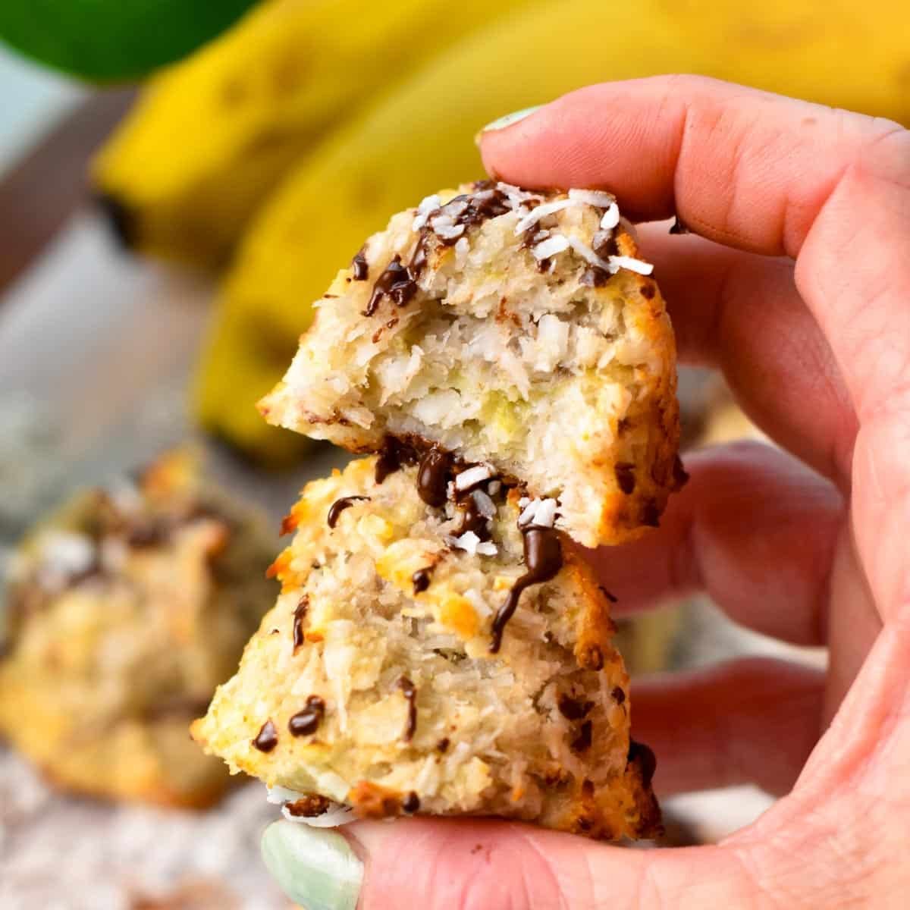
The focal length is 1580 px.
Planning a pinch grasp: is the half eaten cookie at <504, 352> narrower than the 3 inches finger gap? -> Yes
Planning a pinch grasp on the coconut macaroon at <436, 660>: how wide is it (inches)? -> Around 1.8 inches
How far is the coconut macaroon at <436, 660> from me, looking through this camera (inches)? -> Around 6.9 inches
Give me the depth of the coconut flake at <324, 817>. I need it in inches. -> Around 6.8 inches
